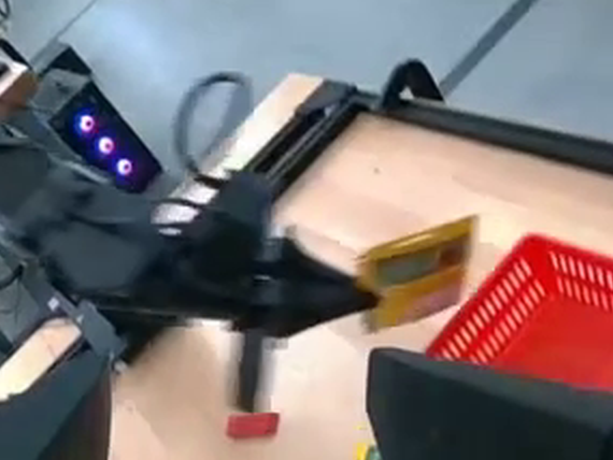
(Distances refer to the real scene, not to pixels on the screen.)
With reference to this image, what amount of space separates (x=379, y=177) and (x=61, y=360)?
1.404ft

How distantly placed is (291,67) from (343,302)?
2481 millimetres

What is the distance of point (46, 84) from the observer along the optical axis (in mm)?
2702

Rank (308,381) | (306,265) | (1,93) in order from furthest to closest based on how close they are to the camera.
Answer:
(1,93) → (308,381) → (306,265)

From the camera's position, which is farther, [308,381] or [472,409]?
[308,381]

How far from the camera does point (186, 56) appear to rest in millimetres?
3498

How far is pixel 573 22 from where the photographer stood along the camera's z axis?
2.202 meters

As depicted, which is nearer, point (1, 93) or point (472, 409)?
point (472, 409)

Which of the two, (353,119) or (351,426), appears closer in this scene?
(351,426)

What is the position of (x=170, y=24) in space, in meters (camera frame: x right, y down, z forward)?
(-0.772, -1.156, 3.905)

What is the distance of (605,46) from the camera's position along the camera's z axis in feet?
6.791

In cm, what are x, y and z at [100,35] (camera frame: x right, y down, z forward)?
(-135.5, -127.7, 445.7)

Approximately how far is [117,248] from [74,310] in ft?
1.560

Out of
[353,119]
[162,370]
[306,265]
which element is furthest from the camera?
[353,119]

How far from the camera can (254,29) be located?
3.291 meters

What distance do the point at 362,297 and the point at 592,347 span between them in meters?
0.167

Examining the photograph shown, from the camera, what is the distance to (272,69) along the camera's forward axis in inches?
115.85

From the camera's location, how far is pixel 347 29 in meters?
2.850

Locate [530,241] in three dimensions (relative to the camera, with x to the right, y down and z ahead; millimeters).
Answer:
(160, 10, 548)

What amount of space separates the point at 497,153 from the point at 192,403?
0.383m

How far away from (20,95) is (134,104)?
64.09 inches

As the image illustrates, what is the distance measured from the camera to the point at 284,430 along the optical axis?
0.606 m

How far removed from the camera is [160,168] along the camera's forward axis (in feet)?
9.206
